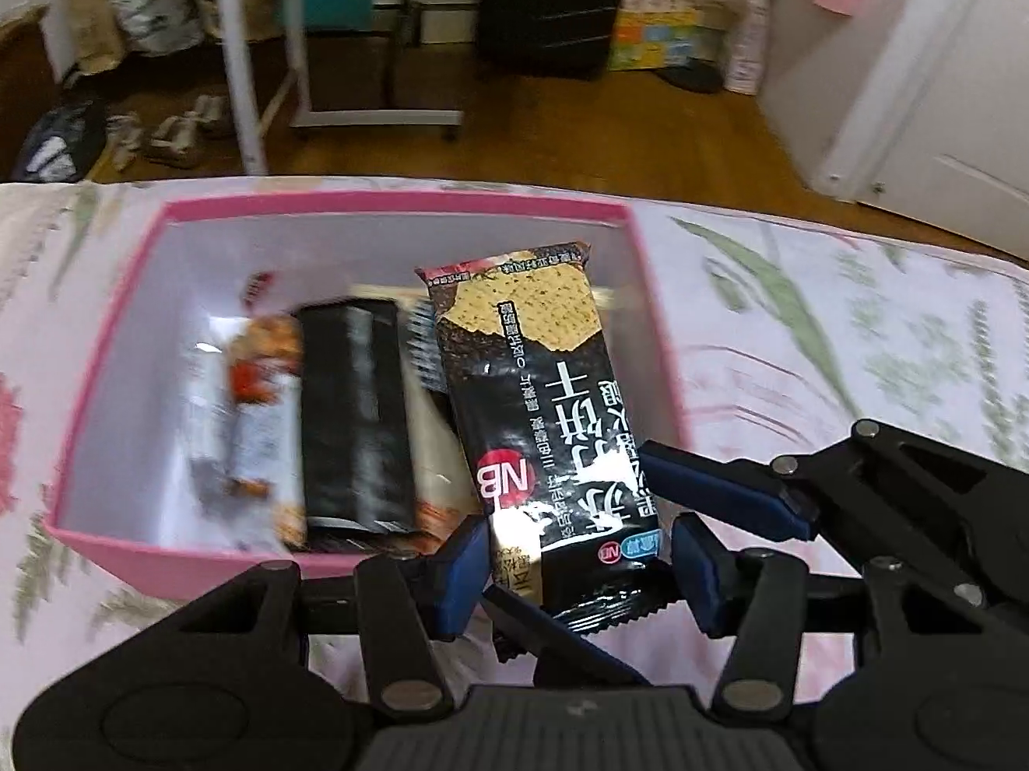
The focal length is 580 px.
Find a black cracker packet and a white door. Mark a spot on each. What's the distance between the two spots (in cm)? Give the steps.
Black cracker packet: pixel (540, 394), depth: about 17.1 cm
White door: pixel (999, 68), depth: about 94.4 cm
Difference across the image: about 127.6 cm
Depth difference = 94.4 - 17.1 = 77.3 cm
Total distance = sqrt(difference across the image^2 + depth difference^2) = sqrt(127.6^2 + 77.3^2) = 149.2 cm
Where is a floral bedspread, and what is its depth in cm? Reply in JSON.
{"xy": [921, 348], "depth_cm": 45.8}
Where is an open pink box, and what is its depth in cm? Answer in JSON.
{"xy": [400, 204], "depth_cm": 30.6}
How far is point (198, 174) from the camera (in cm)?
101.6
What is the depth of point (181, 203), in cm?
27.1
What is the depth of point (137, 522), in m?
0.244
